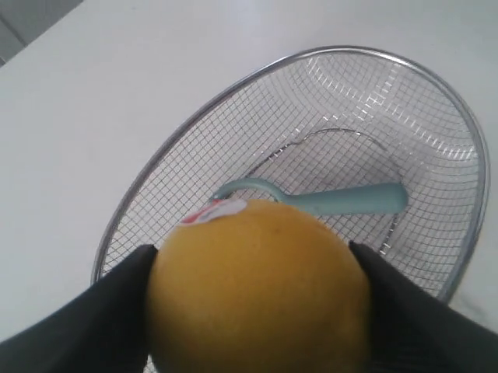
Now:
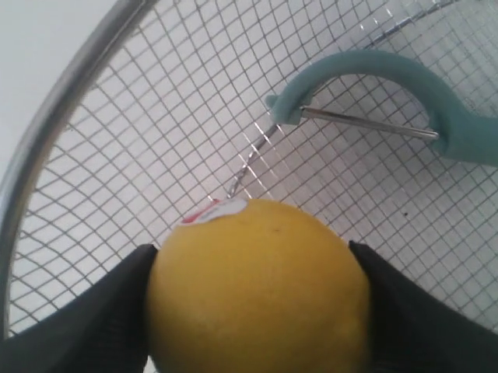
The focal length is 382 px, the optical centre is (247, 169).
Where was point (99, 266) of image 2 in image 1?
hidden
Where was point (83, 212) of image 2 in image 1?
hidden
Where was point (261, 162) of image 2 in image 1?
hidden
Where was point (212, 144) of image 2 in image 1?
hidden
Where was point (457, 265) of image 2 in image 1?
hidden
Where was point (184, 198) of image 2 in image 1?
hidden
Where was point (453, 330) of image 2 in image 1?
on the gripper
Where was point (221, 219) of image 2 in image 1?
moved
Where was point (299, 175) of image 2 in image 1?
hidden
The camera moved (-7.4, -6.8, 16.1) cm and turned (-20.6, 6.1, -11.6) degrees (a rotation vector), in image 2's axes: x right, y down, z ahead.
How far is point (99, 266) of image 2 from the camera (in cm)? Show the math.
Same point in image 1: hidden, so can't triangulate
Depth: about 16.2 cm
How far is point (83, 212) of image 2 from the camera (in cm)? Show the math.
Same point in image 1: hidden, so can't triangulate
Depth: about 16.4 cm
